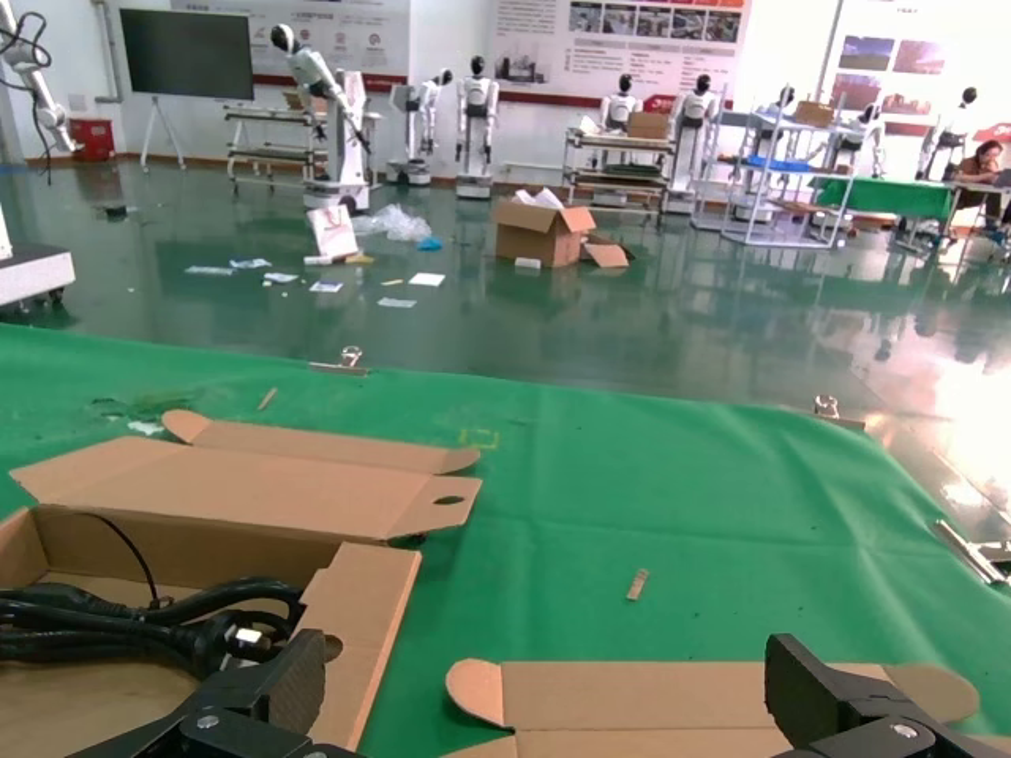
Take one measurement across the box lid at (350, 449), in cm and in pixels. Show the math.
Real span: about 29.2 cm
Edge pixels: (165, 425), (470, 465)
Span in pixels = sqrt((470 - 165)^2 + (465 - 425)^2) = 308 px
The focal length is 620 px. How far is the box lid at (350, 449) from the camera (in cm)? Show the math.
Distance = focal length * real span / span in pixels = 620 * 29.2 / 308 = 58.8 cm
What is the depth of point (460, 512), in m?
0.44
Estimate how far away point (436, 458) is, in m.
0.58
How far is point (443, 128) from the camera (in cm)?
582.4
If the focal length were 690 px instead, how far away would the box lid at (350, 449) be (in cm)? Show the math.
Distance = focal length * real span / span in pixels = 690 * 29.2 / 308 = 65.4 cm
